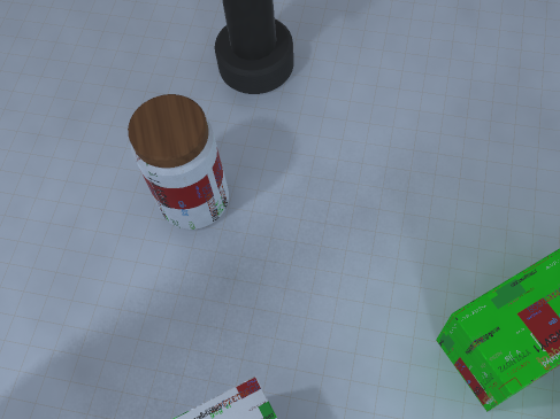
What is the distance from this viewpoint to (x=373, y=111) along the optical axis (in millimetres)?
636

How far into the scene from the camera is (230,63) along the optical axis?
62.8 centimetres

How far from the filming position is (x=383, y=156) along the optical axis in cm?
61.3

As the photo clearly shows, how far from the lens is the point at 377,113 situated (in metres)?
0.636

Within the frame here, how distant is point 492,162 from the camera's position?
603 millimetres

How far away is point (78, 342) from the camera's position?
54.5 centimetres

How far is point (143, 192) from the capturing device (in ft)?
1.999

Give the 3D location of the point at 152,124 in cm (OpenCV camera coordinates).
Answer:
(-9.6, -6.4, 49.6)

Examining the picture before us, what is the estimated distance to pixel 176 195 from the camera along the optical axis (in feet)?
1.726

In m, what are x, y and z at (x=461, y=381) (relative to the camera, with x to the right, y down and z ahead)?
(0.146, 0.139, 0.512)

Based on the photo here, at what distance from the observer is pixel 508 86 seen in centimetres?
64.1

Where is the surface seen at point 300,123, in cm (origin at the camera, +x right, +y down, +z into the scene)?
(2.0, -8.3, 63.5)
